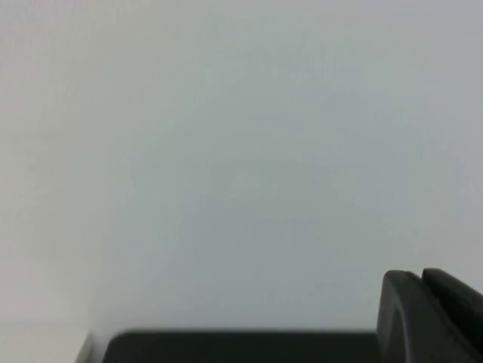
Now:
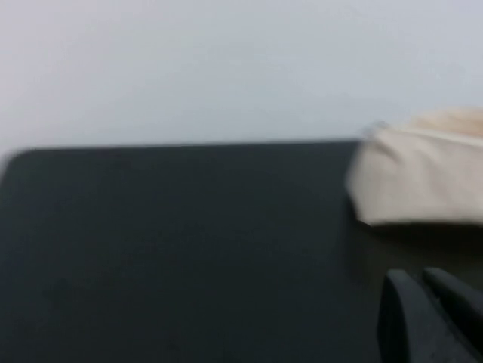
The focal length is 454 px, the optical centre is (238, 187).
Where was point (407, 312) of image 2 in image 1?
on the gripper
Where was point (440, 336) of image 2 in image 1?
on the gripper
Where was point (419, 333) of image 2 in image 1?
on the gripper
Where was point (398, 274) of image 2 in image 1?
on the gripper
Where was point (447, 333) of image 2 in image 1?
on the gripper
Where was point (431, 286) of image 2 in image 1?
on the gripper
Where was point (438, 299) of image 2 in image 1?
on the gripper
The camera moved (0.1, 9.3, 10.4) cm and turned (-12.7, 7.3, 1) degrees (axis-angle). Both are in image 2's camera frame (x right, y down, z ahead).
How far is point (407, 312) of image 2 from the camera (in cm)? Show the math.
Same point in image 1: it moves with the camera, so can't triangulate
Estimated depth ~ 8.7 cm
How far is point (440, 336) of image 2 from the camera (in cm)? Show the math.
Same point in image 1: it moves with the camera, so can't triangulate
Estimated depth ~ 7.8 cm
